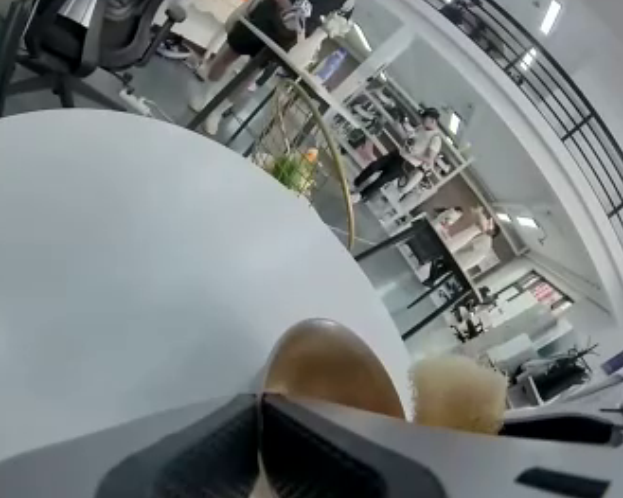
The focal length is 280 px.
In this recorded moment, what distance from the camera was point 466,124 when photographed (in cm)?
421.4

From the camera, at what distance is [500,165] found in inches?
165.69

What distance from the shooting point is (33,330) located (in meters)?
0.081

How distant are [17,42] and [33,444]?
0.646m

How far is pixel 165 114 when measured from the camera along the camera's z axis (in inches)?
61.82

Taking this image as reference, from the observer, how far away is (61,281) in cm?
10.1

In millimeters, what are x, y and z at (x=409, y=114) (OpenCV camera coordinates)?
(1560, -2039, 4167)

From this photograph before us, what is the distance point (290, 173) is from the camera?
0.820 meters

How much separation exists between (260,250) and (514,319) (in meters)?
5.634

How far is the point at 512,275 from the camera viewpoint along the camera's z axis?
15.744ft

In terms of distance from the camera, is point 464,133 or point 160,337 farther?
point 464,133

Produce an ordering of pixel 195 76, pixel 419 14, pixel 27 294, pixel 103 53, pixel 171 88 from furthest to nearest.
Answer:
pixel 419 14
pixel 195 76
pixel 171 88
pixel 103 53
pixel 27 294

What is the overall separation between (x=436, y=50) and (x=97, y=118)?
492.8 centimetres

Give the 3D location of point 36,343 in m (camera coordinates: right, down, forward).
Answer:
(-0.111, 0.040, 0.080)

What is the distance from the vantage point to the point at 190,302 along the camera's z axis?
159 millimetres

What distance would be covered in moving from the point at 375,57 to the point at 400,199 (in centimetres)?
227.0

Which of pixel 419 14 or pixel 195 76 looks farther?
pixel 419 14

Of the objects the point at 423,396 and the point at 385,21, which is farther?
the point at 385,21

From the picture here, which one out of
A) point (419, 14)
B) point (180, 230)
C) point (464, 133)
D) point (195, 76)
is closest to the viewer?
point (180, 230)

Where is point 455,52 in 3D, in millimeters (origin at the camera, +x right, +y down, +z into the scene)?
(2182, -2793, 3566)

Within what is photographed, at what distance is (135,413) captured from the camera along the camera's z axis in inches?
4.00

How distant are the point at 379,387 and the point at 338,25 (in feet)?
4.638

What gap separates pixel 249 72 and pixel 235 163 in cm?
143.5
